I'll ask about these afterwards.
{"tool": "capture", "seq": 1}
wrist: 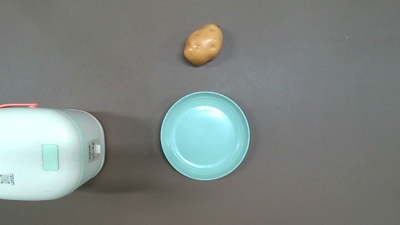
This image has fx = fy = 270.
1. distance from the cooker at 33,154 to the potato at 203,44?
0.373 m
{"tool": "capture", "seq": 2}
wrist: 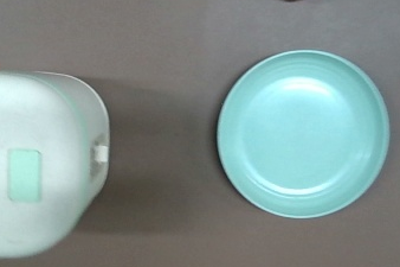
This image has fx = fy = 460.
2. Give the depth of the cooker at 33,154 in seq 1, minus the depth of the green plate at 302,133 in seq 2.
-0.105 m
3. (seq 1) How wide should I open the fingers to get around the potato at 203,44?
0.089 m
